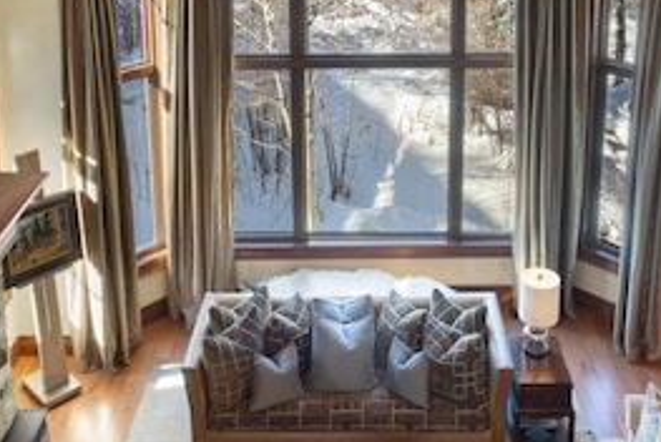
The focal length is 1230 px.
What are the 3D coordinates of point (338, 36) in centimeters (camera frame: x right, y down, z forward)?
(6, -137, 912)

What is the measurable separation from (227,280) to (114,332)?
3.44ft

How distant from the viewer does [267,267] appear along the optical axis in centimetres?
948

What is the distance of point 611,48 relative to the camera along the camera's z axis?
349 inches

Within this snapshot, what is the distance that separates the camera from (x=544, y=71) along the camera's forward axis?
28.8ft

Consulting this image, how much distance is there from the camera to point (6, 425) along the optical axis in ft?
23.7

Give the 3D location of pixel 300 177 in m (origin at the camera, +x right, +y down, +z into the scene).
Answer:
(-0.23, -0.34, 9.41)

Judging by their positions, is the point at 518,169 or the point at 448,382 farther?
the point at 518,169

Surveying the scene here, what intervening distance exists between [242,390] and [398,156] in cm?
279

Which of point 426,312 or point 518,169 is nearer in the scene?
point 426,312

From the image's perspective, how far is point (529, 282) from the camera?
7539 mm

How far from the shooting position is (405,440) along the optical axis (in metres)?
7.30

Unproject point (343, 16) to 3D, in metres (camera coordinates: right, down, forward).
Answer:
(0.09, -1.51, 9.09)

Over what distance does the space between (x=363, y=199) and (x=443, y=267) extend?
82cm

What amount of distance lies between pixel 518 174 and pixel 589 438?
7.19ft

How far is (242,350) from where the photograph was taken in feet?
23.9

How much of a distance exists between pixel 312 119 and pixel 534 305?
8.45 feet

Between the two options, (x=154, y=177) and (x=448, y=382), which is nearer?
(x=448, y=382)

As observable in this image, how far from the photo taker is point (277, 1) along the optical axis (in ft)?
29.6

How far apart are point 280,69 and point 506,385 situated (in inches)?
126

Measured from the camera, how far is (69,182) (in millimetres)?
8318
